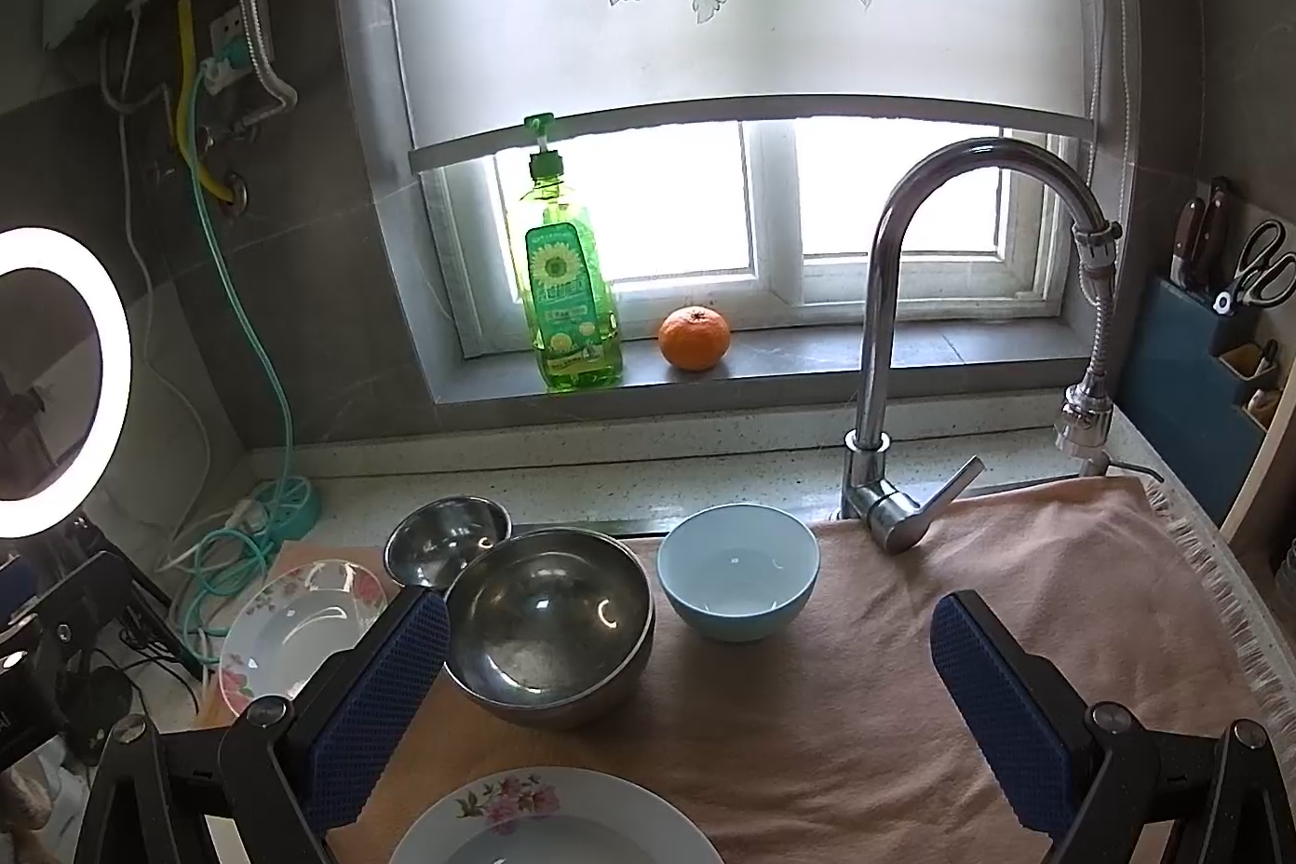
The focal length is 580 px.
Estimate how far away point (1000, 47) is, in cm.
44.3
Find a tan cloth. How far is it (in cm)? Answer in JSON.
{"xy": [857, 817], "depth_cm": 26.8}
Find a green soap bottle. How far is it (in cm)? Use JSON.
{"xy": [552, 241], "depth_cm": 50.6}
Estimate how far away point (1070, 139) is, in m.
0.517
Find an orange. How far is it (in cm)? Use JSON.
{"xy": [696, 334], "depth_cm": 58.5}
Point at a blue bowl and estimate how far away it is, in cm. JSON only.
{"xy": [738, 569], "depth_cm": 40.9}
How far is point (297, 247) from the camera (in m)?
0.498
